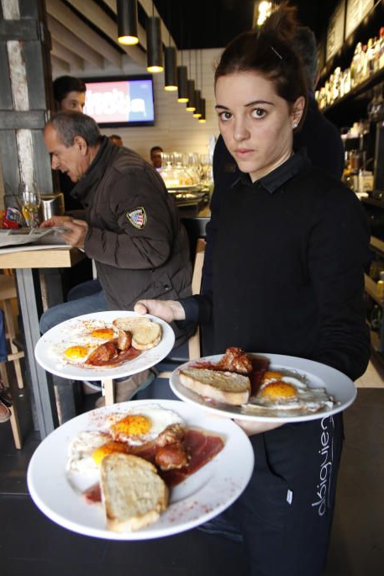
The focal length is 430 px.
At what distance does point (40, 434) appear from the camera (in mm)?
2618

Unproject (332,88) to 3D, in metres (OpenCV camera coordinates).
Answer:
(1.89, -2.69, 5.75)

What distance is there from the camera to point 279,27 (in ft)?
4.05

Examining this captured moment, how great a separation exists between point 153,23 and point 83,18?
11.9 ft

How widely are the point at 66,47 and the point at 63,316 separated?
8038 mm

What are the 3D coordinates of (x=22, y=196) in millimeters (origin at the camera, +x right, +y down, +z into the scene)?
(-1132, -611, 2852)

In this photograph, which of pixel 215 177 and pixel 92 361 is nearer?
pixel 92 361

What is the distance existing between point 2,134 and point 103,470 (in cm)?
270

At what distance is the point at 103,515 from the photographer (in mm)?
710

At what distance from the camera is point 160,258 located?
2237 mm

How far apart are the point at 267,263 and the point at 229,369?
0.33 m

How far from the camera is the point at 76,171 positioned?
2548mm

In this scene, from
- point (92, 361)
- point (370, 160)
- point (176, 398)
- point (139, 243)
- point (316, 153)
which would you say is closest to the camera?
point (92, 361)

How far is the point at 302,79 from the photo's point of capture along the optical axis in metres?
1.16

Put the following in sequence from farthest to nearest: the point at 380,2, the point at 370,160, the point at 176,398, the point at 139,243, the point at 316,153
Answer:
the point at 370,160, the point at 380,2, the point at 176,398, the point at 139,243, the point at 316,153

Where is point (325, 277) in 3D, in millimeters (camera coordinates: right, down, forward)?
(338, -28, 1078)

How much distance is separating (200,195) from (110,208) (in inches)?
82.2

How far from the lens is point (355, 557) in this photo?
1.79 m

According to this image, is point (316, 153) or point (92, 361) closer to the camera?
point (92, 361)

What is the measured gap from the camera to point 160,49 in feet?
16.2

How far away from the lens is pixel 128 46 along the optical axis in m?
8.81

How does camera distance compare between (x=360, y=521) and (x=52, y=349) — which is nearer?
(x=52, y=349)

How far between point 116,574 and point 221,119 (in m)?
1.74
